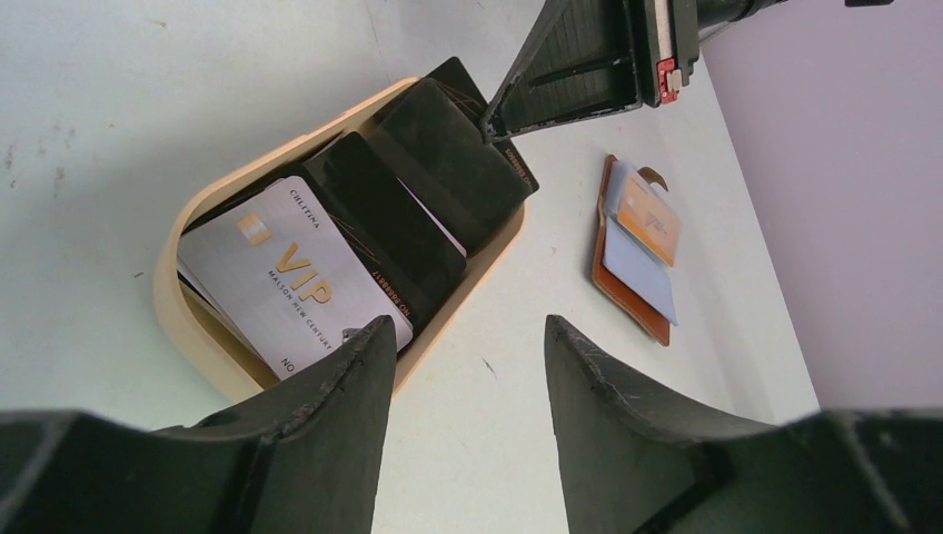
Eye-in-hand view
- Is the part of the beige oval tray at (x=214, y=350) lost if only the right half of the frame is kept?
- Yes
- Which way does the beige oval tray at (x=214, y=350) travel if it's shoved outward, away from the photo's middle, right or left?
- Left
